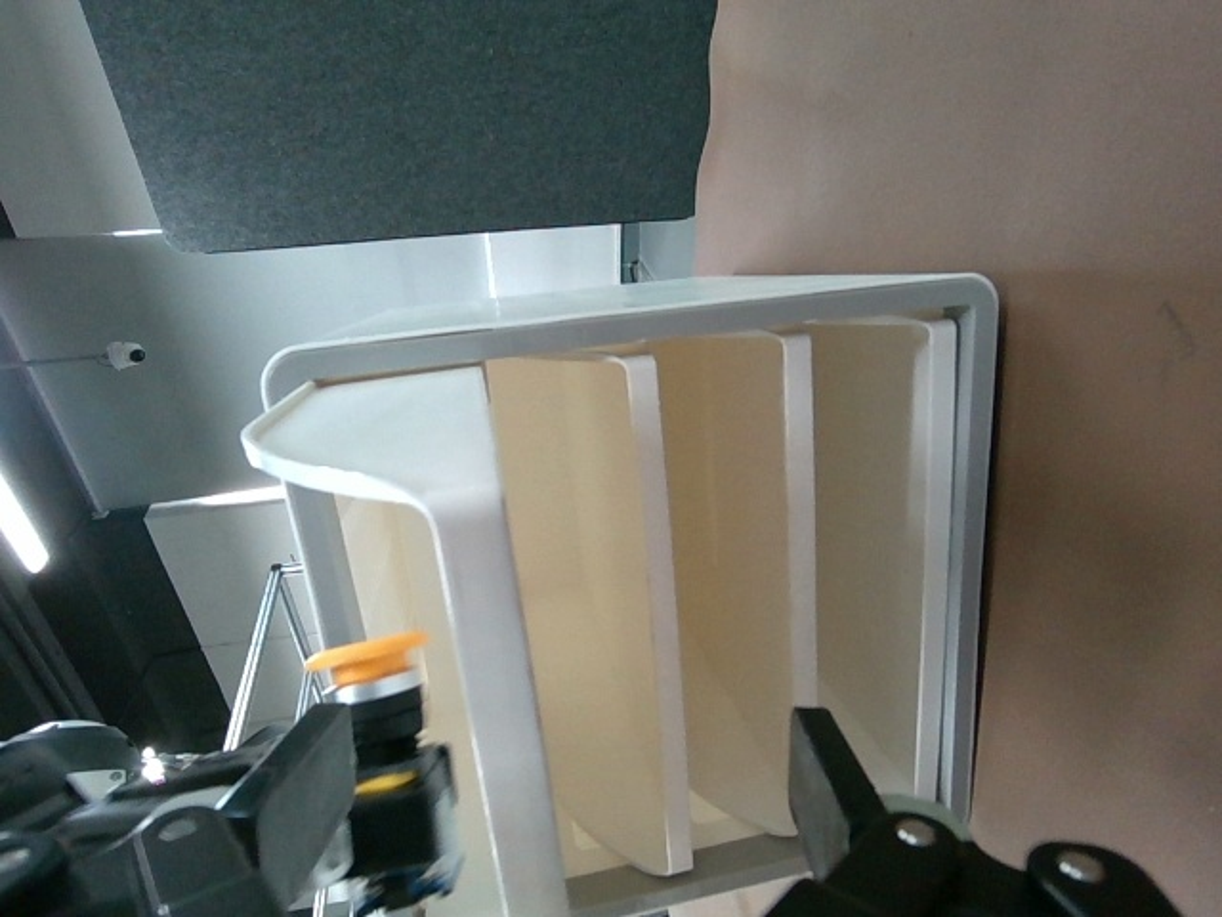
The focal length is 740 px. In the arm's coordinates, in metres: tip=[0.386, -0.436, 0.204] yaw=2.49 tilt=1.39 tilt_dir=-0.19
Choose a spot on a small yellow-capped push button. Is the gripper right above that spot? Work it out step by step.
Small yellow-capped push button: pixel (358, 663)
Where the gripper would land: right of the image
Offset right in the image ≈ -0.113 m
Offset up in the image ≈ -0.074 m
Image right, in the arm's axes = (cos(yaw), sin(yaw)) = (cos(2.49), sin(2.49)) = (-0.795, 0.606)
Image up, in the arm's axes = (-sin(yaw), cos(yaw)) = (-0.606, -0.795)
Move = offset right × image right + offset up × image up = -0.113 × (-0.795, 0.606) + (-0.074) × (-0.606, -0.795) = (0.135, -0.010) m
Goal = tip + move = (0.386, -0.436) + (0.135, -0.010) = (0.521, -0.446) m
Length of the move = √(0.135² + (-0.010)²) = 0.135 m
Lined up (within 0.02 m)? 0.135 ≥ 0.02, so no
